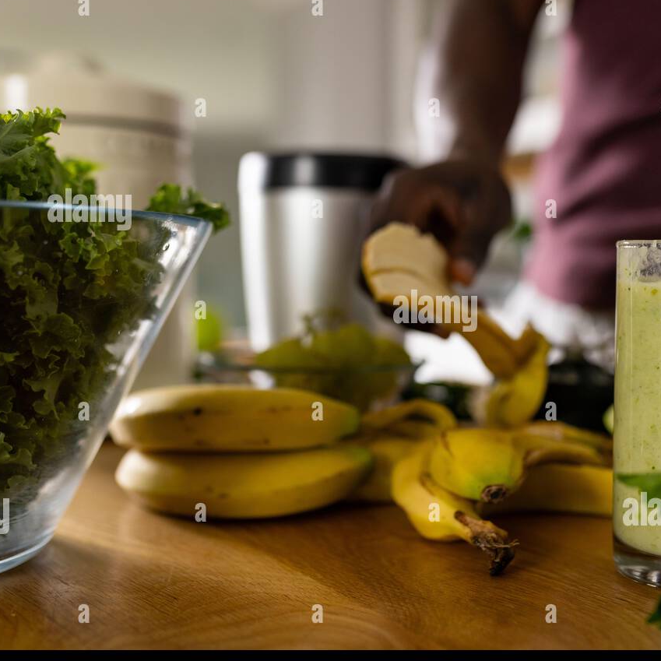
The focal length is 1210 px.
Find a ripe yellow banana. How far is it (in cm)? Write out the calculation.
Pixel: (243, 481)
Edge pixels: (120, 485), (367, 473)
Apparent size = √((367 - 120)² + (485 - 473)²) = 247 px
Actual size ≈ 13.0 cm
Distance from the camera = focal length × actual size / apparent size = 1210 × 13.0 / 247 = 63.7 cm
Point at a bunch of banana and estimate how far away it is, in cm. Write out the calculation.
Pixel: (238, 451)
Edge pixels: (117, 443), (371, 457)
Apparent size = √((371 - 117)² + (457 - 443)²) = 254 px
Actual size ≈ 13.5 cm
Distance from the camera = focal length × actual size / apparent size = 1210 × 13.5 / 254 = 64.3 cm
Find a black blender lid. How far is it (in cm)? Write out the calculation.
Pixel: (321, 170)
Edge pixels: (244, 166), (402, 166)
Apparent size = 402 - 244 = 158 px
Actual size ≈ 12.9 cm
Distance from the camera = focal length × actual size / apparent size = 1210 × 12.9 / 158 = 98.8 cm
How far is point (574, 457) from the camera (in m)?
0.645
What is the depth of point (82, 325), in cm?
53.7
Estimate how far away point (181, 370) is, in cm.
84.6
